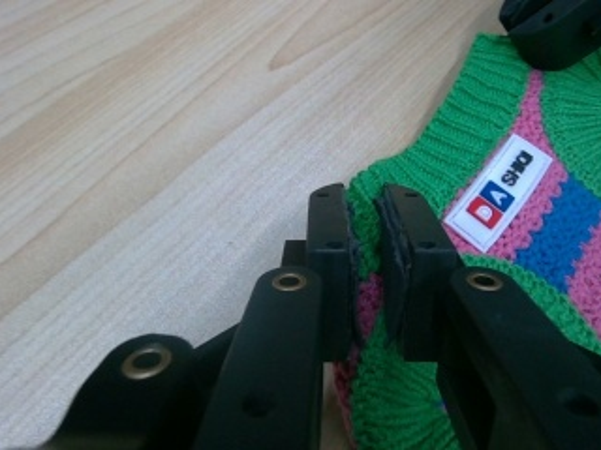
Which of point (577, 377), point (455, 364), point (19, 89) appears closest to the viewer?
point (577, 377)

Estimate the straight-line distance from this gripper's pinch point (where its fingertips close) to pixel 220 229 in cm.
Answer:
4.2

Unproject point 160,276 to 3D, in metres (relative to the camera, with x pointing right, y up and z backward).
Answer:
(-0.036, -0.014, -0.111)

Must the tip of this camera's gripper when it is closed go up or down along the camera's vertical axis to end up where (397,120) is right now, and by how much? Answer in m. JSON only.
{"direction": "up", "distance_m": 0.036}

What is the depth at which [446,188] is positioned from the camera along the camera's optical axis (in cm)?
10.3

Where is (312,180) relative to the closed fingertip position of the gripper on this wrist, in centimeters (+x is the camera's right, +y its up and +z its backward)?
(-1.5, 1.5, -1.2)

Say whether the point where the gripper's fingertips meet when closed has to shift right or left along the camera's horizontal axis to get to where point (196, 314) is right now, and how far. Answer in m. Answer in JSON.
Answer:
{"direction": "left", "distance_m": 0.046}

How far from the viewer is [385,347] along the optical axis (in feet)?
0.289

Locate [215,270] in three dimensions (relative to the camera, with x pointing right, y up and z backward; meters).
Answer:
(-0.022, -0.012, -0.111)

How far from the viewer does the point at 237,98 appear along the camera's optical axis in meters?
0.134

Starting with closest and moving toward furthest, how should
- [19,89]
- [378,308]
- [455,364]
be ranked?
[455,364]
[378,308]
[19,89]

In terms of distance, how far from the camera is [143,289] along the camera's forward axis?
109 millimetres

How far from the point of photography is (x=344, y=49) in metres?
0.143

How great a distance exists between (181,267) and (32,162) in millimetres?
55

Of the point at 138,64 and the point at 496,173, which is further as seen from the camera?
the point at 138,64

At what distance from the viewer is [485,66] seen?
13.1 cm

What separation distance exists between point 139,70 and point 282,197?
0.215 ft

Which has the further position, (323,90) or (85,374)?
(323,90)

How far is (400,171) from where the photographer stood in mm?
107

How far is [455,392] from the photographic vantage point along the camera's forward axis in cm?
6.7

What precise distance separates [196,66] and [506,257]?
11.2 cm

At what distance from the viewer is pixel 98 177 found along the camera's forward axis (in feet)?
0.399

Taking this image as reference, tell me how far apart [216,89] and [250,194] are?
4.0cm

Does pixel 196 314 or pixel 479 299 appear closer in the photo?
pixel 479 299

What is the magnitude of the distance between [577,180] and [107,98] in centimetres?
14.6

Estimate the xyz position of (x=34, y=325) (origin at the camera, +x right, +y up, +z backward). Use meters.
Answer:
(-0.065, -0.025, -0.105)

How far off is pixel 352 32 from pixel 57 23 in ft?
0.329
